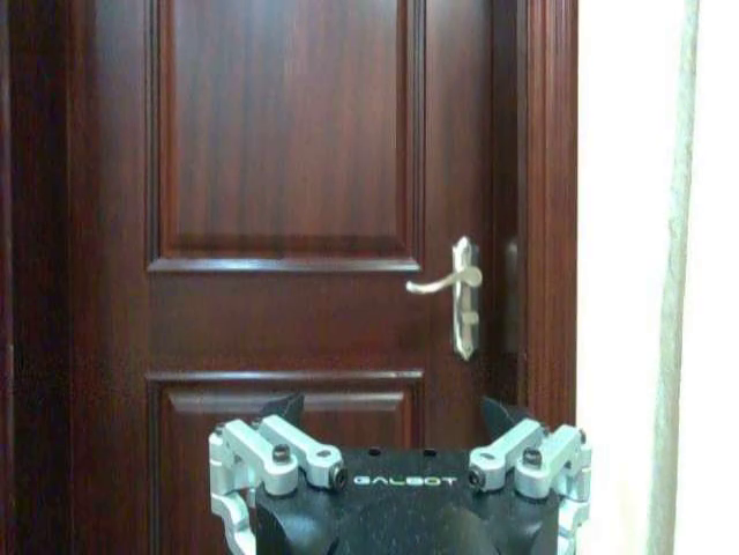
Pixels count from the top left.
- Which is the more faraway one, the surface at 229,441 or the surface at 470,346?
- The surface at 470,346 lies farther out.
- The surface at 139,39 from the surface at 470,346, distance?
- That's roughly 63.1 centimetres.
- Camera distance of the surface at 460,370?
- Approximately 60.9 centimetres.
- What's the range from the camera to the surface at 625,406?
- Maybe 52.1 centimetres.
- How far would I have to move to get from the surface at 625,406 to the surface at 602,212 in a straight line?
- Around 20.5 centimetres.
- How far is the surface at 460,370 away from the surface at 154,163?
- Best guess: 54.3 centimetres.
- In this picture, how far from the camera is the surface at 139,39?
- About 58.3 centimetres.
